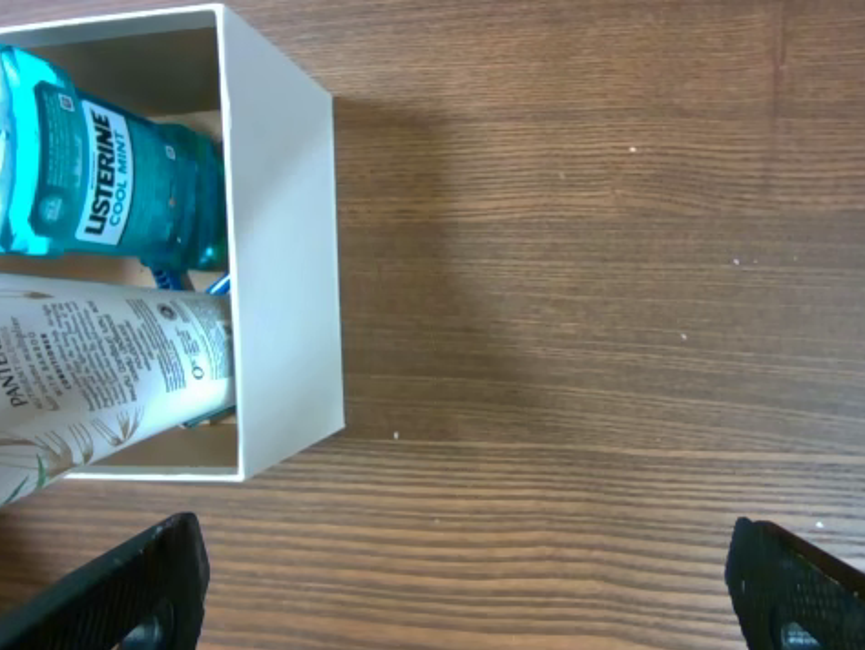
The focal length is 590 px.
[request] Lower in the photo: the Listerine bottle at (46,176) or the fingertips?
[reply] the fingertips
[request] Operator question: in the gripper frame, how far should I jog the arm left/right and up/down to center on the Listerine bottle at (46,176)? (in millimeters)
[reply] 162 millimeters left / 32 millimeters up
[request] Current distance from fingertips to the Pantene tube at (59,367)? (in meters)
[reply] 0.150 meters
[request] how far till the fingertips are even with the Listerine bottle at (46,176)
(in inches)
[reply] 5.8 inches
